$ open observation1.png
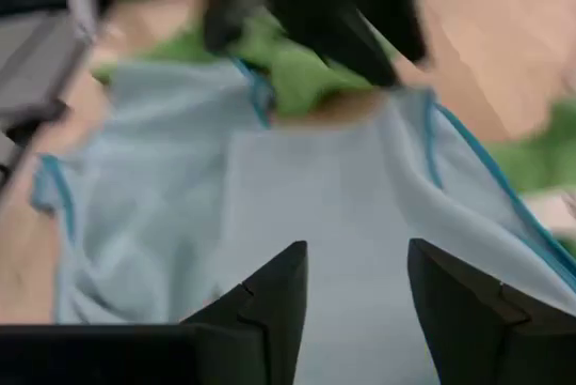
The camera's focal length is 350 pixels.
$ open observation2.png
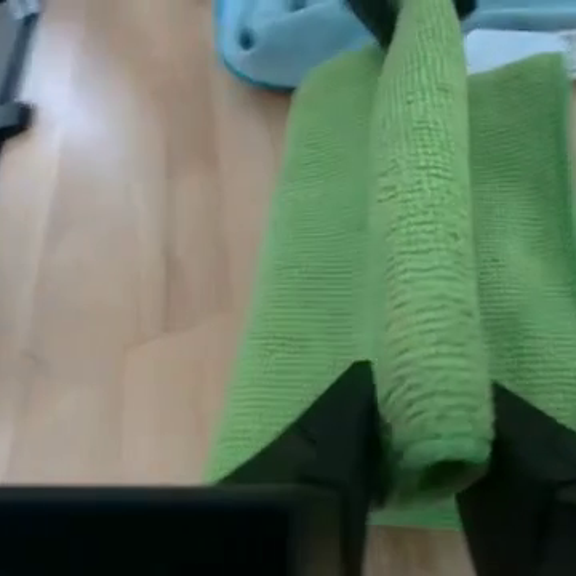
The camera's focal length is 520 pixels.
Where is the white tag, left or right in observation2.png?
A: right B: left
A
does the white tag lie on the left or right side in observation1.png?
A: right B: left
A
